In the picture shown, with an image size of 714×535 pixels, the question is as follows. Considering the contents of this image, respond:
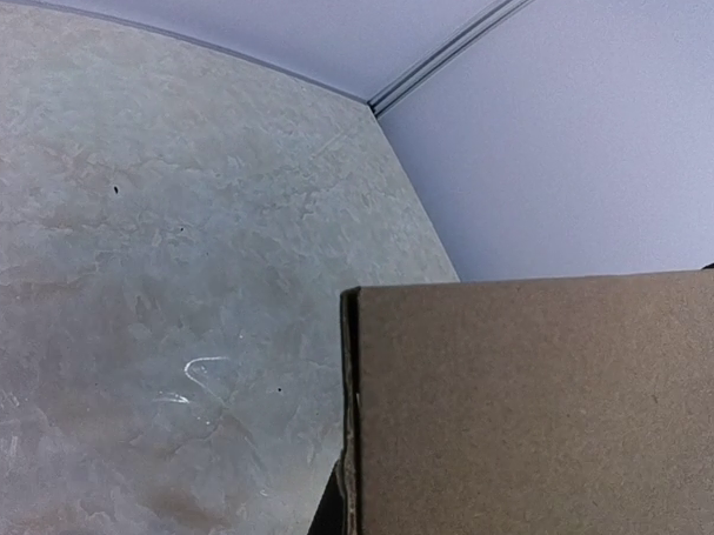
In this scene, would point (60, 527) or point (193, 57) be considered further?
point (193, 57)

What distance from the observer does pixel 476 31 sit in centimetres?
69.2

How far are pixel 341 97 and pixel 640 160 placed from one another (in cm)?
53.2

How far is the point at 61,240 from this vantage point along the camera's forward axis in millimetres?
242

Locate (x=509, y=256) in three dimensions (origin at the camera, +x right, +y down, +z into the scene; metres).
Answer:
(0.272, -0.019, 0.708)

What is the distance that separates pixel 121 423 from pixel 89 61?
0.34m

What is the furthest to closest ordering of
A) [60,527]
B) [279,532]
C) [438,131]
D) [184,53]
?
[438,131]
[184,53]
[279,532]
[60,527]

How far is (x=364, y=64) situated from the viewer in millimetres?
703

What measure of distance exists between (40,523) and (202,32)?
0.58m

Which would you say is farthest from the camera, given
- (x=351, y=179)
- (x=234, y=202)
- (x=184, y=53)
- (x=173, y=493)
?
(x=351, y=179)

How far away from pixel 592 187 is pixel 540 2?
372mm

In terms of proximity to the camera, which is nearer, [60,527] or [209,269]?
[60,527]

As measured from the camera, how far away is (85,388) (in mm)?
213

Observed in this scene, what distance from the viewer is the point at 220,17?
1.565ft

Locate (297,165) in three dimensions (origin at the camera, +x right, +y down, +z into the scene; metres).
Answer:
(-0.074, -0.126, 0.499)

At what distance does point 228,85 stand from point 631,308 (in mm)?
515

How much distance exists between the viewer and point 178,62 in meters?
0.42

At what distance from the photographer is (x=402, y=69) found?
0.76 meters

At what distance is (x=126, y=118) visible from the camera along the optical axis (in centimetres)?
33.1

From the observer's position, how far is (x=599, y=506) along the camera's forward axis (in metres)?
0.05

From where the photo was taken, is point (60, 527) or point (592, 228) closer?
point (60, 527)

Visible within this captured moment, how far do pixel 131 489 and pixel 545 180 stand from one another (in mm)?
712

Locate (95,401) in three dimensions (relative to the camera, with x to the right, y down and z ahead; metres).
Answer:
(-0.163, 0.084, 0.215)
